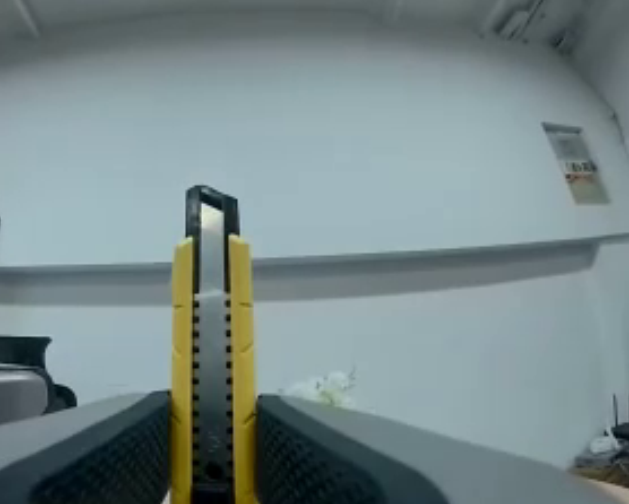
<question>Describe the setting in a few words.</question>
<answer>Indoors, in a room with plain pale walls</answer>
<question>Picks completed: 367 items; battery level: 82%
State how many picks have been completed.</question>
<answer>367 items have been picked so far.</answer>
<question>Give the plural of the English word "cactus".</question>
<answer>Cacti or cactuses</answer>
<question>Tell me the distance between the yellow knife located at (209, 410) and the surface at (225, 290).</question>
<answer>0.04 meters</answer>
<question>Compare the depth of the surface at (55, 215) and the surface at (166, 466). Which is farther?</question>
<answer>the surface at (55, 215)</answer>
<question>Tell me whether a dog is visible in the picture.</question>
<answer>No, there is no dog in view.</answer>
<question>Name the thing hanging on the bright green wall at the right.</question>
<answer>A poster or notice, but the wall is pale, not green</answer>
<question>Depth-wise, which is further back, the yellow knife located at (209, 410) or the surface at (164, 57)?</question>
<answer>the surface at (164, 57)</answer>
